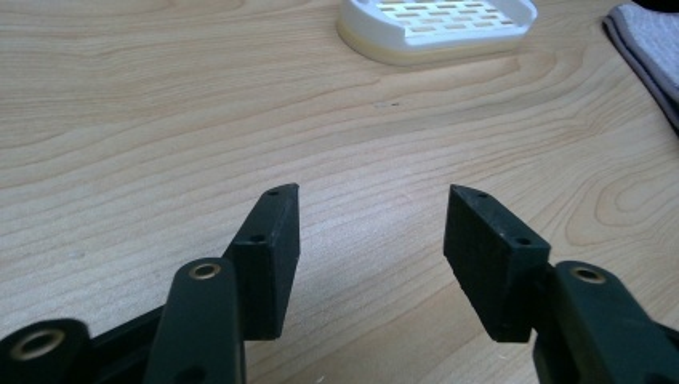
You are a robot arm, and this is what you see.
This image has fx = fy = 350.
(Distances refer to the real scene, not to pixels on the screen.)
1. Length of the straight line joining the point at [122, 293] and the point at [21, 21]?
~15.6 cm
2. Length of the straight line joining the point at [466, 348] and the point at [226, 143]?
~12.8 cm
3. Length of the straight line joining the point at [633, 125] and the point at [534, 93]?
~8.1 cm
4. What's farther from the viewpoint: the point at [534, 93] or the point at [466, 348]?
The point at [534, 93]
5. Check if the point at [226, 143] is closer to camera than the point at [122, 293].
No
